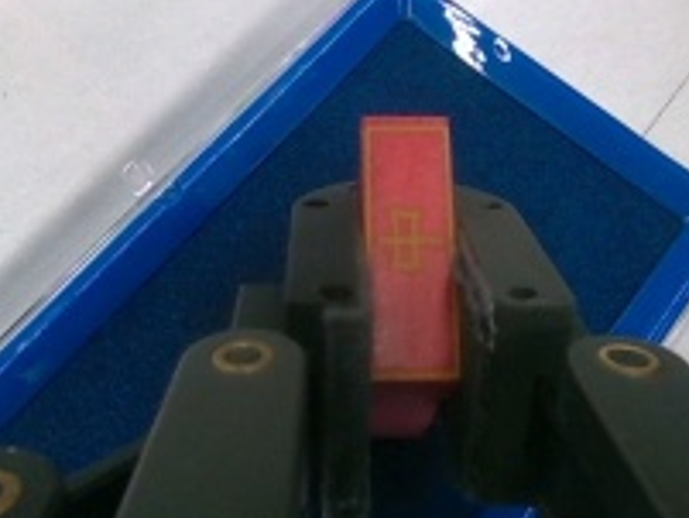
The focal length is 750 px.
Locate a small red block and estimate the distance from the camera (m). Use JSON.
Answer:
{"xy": [409, 259], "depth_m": 0.101}

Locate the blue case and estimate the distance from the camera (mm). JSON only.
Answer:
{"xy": [577, 200], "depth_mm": 137}

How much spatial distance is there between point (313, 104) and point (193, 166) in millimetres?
26

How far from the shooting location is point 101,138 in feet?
0.491

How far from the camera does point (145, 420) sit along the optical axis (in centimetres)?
11.6

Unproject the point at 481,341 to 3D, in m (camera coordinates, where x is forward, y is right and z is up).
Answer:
(0.087, 0.016, -0.010)

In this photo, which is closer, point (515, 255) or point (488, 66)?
point (515, 255)

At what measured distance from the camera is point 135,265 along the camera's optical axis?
0.406 ft

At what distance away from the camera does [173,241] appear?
4.99 inches

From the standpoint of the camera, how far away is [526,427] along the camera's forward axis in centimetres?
8.7

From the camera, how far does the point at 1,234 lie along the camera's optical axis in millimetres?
141

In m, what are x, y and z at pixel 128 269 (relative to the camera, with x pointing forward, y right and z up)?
(0.123, -0.036, -0.002)

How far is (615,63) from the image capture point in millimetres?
166

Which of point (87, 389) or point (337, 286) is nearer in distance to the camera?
point (337, 286)

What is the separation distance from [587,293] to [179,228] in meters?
0.071

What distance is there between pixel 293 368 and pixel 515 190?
0.074 m

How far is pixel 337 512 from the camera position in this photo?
0.090 m

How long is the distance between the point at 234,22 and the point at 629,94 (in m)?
0.086

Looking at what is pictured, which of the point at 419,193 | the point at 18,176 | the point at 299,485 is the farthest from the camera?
the point at 18,176
